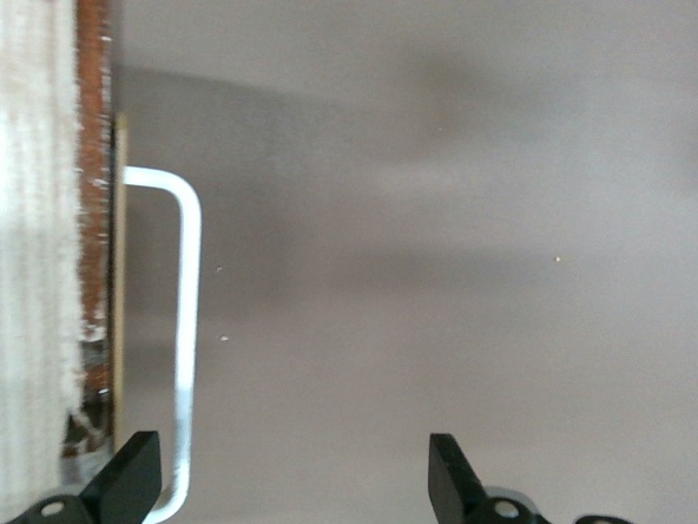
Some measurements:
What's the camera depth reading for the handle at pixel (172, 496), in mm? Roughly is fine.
Estimated at 374 millimetres.

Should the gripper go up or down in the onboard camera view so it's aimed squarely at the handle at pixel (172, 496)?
Down, as the camera sees it.

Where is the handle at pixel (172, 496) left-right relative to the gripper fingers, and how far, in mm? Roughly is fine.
Something like 115 millimetres left.

